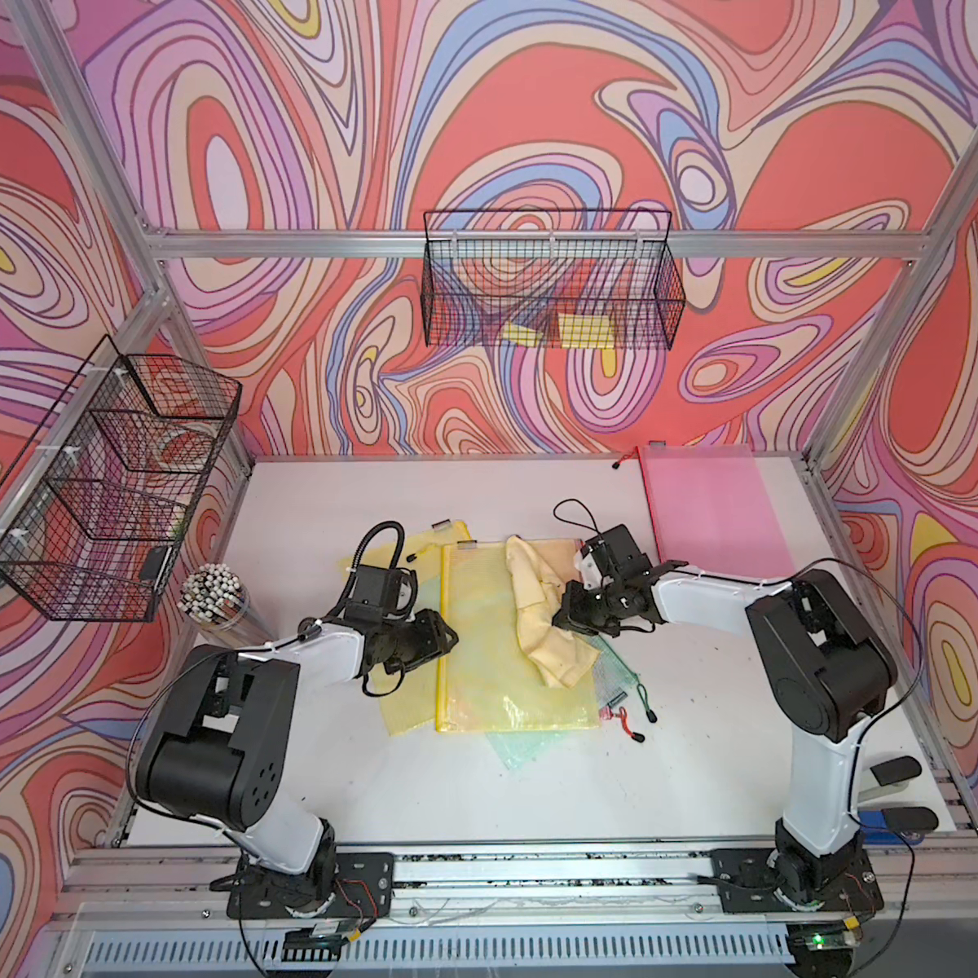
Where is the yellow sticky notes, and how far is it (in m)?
(596, 333), 0.846 m
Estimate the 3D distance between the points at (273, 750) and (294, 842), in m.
0.197
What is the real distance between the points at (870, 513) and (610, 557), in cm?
59.5
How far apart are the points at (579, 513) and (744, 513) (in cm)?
46.8
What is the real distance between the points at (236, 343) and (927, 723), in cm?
130.7
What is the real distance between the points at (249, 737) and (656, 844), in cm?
58.4
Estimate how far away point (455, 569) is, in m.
1.049
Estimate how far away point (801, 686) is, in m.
0.526
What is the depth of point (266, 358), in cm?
108.6
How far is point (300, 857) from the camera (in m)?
0.621
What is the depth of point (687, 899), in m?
0.744
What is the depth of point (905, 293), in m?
0.963
